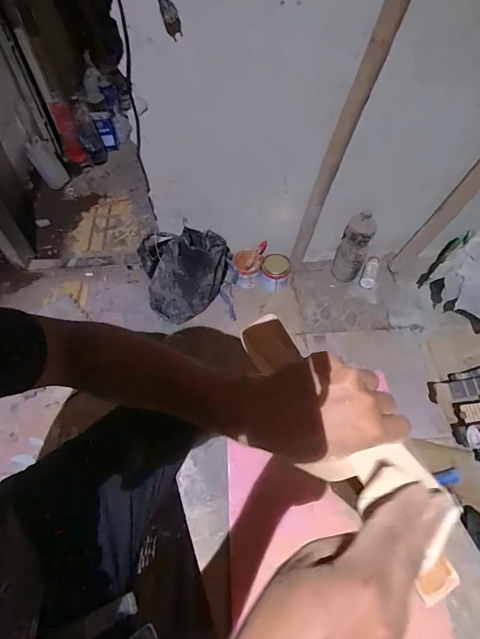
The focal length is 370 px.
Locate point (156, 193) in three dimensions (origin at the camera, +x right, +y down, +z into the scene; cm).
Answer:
(-27.6, -41.8, 122.4)

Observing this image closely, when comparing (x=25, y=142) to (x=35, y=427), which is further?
(x=25, y=142)

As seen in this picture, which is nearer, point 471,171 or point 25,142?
point 471,171

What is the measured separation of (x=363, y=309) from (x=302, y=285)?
0.799 feet

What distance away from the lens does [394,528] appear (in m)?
0.249

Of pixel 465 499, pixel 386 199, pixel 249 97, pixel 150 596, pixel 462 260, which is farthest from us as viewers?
pixel 386 199

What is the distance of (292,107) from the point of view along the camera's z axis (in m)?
0.952

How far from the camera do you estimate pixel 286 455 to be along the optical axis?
0.298 m

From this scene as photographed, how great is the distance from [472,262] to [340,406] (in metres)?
1.092

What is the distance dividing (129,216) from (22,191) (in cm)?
43.9

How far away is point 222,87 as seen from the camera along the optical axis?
0.903 metres

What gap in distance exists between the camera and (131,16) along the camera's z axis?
83.5cm

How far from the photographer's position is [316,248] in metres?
1.456

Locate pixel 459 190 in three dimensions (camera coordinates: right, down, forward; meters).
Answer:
(0.734, -0.431, 1.236)

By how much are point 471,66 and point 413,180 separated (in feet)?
1.084

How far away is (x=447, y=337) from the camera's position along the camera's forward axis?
1.297 m

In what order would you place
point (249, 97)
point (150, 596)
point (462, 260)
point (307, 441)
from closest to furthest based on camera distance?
point (307, 441) → point (150, 596) → point (249, 97) → point (462, 260)

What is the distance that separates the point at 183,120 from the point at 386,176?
27.14 inches

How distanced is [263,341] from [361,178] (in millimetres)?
1050

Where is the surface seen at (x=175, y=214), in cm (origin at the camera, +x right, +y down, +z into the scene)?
(-22.3, -36.1, 127.4)

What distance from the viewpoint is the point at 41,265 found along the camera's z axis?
1424 mm

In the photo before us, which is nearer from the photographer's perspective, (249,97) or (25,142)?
(249,97)

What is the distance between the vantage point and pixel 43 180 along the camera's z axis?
169.7 centimetres
